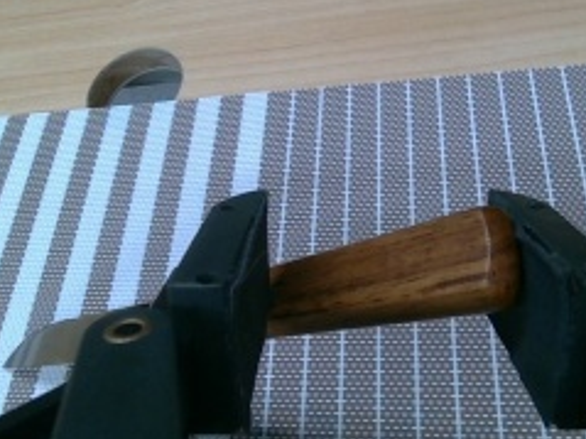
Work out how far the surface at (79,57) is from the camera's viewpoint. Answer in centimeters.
Relative to the camera, the surface at (79,57) sits at a depth of 28.4 centimeters.
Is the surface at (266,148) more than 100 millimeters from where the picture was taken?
yes
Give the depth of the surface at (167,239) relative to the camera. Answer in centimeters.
The z-distance from the camera to the surface at (167,239) is 22.4 centimeters.
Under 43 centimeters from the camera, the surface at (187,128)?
yes
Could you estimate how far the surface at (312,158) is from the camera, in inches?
The z-distance from the camera to the surface at (312,158) is 8.8 inches.
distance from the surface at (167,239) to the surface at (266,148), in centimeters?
The segment joining the surface at (167,239) and the surface at (266,148) has a length of 5.6 centimeters.
